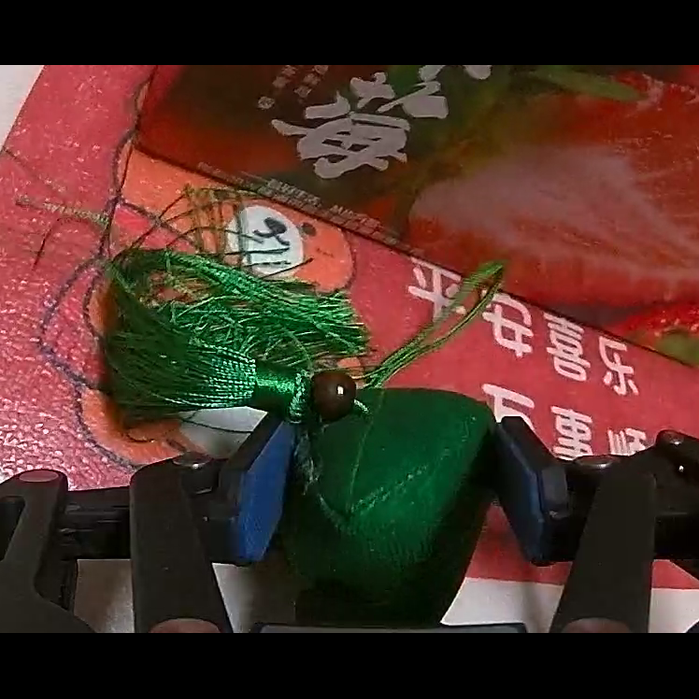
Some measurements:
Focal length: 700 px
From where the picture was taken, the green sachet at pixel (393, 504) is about 13 cm away.
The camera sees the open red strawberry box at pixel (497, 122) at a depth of 19 cm.
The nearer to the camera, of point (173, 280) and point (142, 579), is point (142, 579).
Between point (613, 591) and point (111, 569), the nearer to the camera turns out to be point (613, 591).
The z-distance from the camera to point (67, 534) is 9 cm.
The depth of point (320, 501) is 14 cm.
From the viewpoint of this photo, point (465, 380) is 24 cm away.
